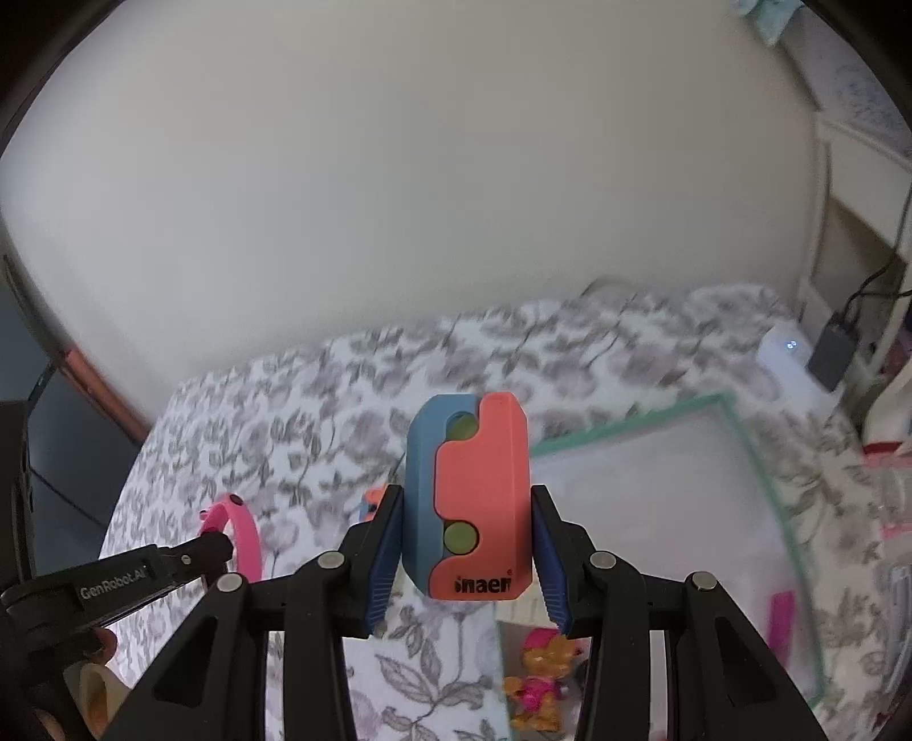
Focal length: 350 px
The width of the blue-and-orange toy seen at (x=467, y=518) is 0.041 m.
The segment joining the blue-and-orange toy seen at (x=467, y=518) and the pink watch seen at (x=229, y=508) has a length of 0.134 m.
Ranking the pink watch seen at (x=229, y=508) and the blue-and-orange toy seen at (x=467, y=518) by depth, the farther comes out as the pink watch.
